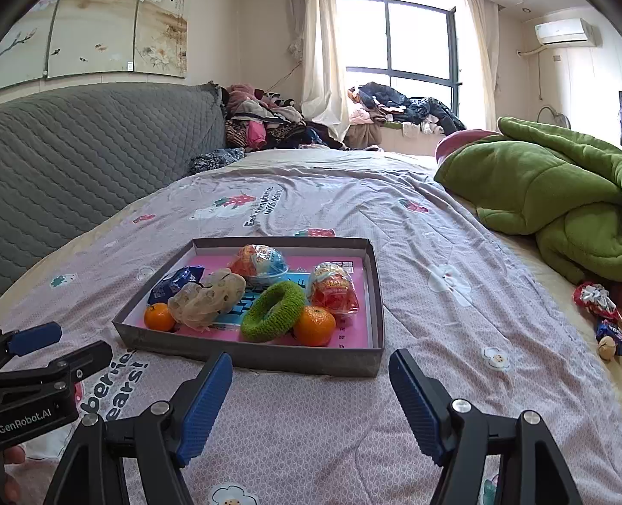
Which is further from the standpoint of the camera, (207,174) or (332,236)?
(207,174)

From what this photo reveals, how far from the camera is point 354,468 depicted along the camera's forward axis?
0.136 m

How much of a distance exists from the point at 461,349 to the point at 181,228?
564 mm

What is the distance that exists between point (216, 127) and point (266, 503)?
1884 millimetres

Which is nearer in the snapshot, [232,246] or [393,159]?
[232,246]

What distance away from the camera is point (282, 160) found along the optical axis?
129.7 centimetres

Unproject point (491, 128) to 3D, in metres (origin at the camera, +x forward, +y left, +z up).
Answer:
(2.036, -1.828, 1.346)

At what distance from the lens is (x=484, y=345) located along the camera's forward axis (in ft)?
0.731

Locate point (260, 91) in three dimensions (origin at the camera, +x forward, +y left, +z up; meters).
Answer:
(1.956, 0.434, 1.412)

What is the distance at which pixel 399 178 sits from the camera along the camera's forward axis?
81.1 cm

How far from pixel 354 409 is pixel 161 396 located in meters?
0.173

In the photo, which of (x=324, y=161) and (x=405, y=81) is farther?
(x=405, y=81)

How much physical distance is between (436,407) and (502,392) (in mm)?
187

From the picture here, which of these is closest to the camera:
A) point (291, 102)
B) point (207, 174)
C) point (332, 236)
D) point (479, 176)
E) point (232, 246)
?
point (232, 246)

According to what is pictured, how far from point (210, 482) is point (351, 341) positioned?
0.183 meters

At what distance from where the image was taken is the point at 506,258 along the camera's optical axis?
38.4 centimetres

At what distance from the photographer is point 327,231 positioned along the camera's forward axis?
0.501 metres

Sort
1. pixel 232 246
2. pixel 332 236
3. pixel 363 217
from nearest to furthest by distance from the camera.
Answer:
pixel 232 246
pixel 332 236
pixel 363 217

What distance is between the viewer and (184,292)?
0.264 meters

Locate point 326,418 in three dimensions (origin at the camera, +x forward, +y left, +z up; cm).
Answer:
(17.5, -1.2, -12.8)

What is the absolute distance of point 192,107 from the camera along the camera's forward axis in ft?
4.326

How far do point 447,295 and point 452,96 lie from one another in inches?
142.76

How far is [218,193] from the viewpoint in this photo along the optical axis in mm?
743
